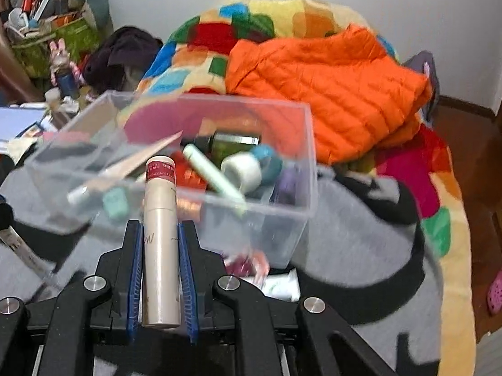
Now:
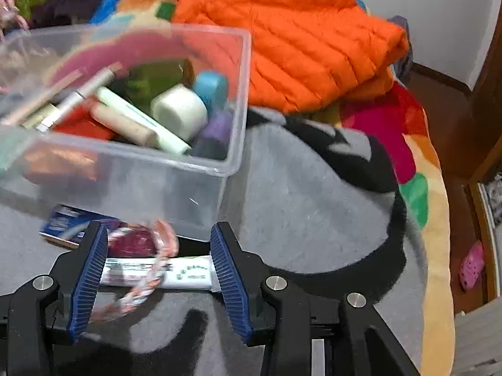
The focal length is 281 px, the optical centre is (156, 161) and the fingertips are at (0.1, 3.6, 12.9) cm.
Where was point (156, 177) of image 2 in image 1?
[246, 220]
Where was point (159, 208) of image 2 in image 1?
[248, 243]
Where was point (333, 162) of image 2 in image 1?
[371, 205]
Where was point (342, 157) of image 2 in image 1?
[377, 202]
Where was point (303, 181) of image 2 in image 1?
[350, 221]
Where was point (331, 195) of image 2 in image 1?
[370, 230]
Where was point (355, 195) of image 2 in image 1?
[387, 229]
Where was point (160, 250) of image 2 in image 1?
[257, 272]
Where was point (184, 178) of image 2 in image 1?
[269, 220]
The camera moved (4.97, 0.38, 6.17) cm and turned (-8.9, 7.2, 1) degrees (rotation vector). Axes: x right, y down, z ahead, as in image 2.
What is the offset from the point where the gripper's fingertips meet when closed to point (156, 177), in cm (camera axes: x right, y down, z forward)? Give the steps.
In image 1: (246, 220)
Lens distortion: too large to triangulate
Depth by eye ≈ 12.5 cm
Right of the camera = (x - centre x) * depth / focal length = (156 - 156) * 12.5 / 281 = 0.0 cm
Down from the camera = (y - centre y) * depth / focal length = (177 - 161) * 12.5 / 281 = 0.7 cm
Offset = (right, down, depth) - fingertips = (0.0, 0.7, 12.5) - (0.1, 3.6, 12.9) = (-0.1, -2.9, -0.4) cm
If I closed now, would that point be between the fingertips? no
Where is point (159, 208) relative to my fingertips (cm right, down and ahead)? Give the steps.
In image 1: (248, 243)
Lens distortion: too large to triangulate
Depth by eye ≈ 14.8 cm
Right of the camera = (x - centre x) * depth / focal length = (159 - 156) * 14.8 / 281 = 0.2 cm
Down from the camera = (y - centre y) * depth / focal length = (208 - 161) * 14.8 / 281 = 2.5 cm
Offset = (right, down, depth) - fingertips = (0.2, 2.5, 14.8) - (0.1, 3.6, 12.9) = (0.1, -1.1, 1.9) cm
If I closed now, would that point be between the fingertips? no
